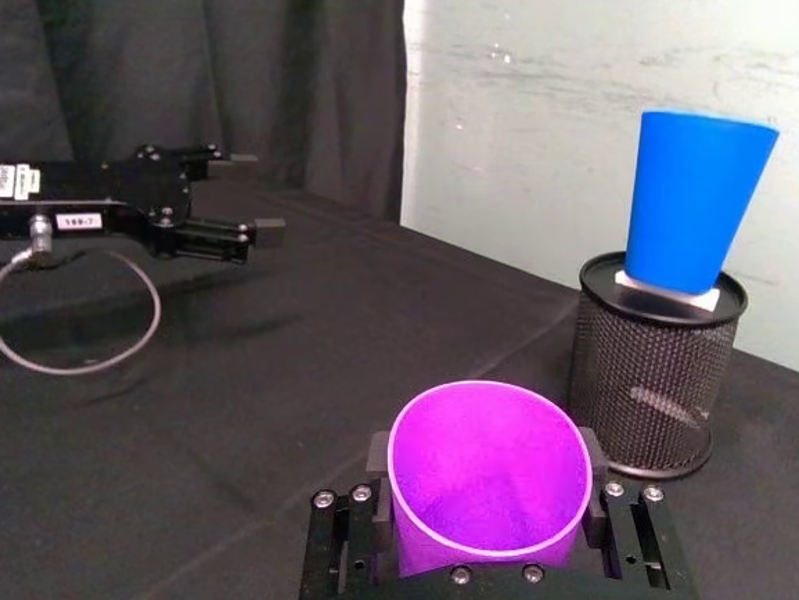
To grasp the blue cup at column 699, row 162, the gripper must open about 2.0in.
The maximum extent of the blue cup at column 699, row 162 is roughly 3.2in.
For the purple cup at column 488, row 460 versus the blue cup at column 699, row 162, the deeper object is the blue cup.
